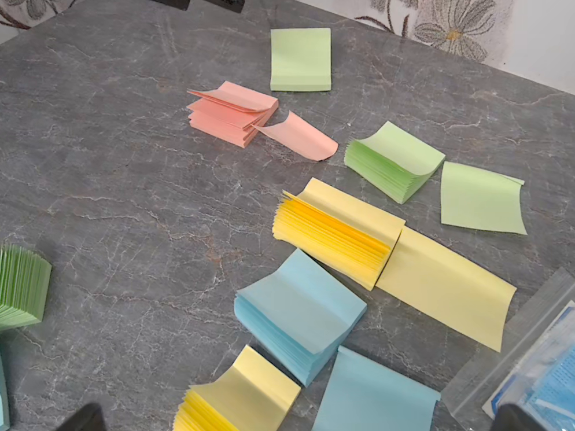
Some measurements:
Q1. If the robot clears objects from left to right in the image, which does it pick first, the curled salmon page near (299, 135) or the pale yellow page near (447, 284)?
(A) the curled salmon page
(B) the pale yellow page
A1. A

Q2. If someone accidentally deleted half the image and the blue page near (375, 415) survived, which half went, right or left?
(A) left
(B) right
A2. A

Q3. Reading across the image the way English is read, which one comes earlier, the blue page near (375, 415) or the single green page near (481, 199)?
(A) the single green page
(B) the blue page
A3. B

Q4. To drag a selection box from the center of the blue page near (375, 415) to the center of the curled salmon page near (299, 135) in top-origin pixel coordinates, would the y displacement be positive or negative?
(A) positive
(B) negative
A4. B

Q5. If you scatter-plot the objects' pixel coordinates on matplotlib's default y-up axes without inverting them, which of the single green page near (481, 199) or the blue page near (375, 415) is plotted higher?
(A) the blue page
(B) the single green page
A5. A

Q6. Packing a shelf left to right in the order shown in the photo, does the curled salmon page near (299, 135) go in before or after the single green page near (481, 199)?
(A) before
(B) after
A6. A

